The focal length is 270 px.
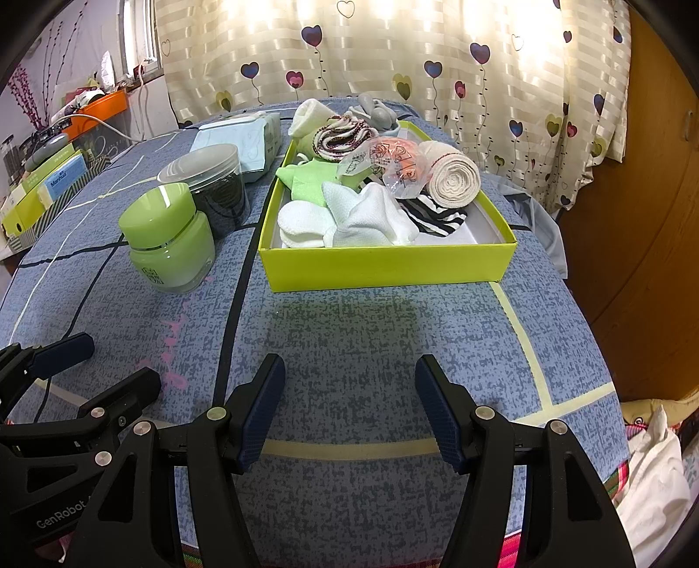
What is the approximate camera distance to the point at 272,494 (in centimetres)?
7.9

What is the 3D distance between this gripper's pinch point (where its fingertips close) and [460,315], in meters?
0.065

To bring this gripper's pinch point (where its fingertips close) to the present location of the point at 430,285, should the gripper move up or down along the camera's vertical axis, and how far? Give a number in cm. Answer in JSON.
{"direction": "up", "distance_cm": 4.1}

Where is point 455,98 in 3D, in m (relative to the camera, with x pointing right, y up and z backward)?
(0.265, 0.476, -0.492)

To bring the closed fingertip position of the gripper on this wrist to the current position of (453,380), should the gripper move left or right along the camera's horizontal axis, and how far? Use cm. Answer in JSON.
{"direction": "right", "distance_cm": 4.7}

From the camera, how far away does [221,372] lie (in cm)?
11.4

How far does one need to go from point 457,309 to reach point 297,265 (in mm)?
87

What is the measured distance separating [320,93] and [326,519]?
0.717 meters

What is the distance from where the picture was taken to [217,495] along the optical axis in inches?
1.65

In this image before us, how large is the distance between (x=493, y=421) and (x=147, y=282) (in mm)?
206

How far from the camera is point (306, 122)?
220mm

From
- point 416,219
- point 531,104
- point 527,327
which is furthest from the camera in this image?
point 531,104

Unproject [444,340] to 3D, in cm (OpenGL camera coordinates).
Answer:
(4.8, -2.3, -12.5)

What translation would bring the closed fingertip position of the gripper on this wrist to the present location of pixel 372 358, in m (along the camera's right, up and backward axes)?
(0.011, 0.007, 0.009)

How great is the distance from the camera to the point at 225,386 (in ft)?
0.359

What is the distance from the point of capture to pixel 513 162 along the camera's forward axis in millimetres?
570

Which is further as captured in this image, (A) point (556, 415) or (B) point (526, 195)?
(B) point (526, 195)

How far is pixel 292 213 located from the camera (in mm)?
137

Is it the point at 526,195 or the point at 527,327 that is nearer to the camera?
the point at 527,327

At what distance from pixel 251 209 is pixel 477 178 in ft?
0.573

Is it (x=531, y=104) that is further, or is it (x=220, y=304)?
(x=531, y=104)

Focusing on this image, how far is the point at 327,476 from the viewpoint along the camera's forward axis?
8.6 cm

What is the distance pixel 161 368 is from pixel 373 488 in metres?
0.116

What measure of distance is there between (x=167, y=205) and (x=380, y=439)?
0.152 m

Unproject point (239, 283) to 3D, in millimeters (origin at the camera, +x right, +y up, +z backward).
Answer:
(-63, 5, -150)

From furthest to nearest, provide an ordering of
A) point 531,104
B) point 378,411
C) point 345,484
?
point 531,104 > point 378,411 > point 345,484

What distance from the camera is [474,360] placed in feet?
0.383
